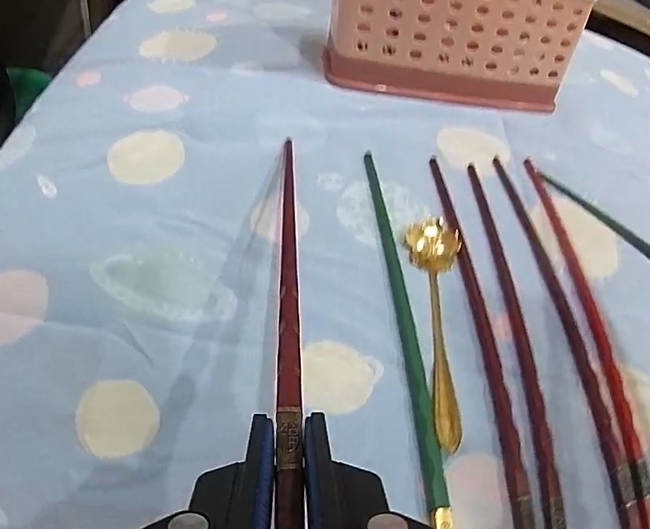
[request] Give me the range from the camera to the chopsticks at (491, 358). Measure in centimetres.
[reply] ~21.8 centimetres
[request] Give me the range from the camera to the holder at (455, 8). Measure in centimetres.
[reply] ~29.7 centimetres
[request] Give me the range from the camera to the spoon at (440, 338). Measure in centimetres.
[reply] ~22.5 centimetres
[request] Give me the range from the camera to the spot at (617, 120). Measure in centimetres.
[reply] ~38.2 centimetres
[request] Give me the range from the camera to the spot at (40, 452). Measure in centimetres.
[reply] ~16.7 centimetres
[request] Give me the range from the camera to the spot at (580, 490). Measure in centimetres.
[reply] ~18.5 centimetres
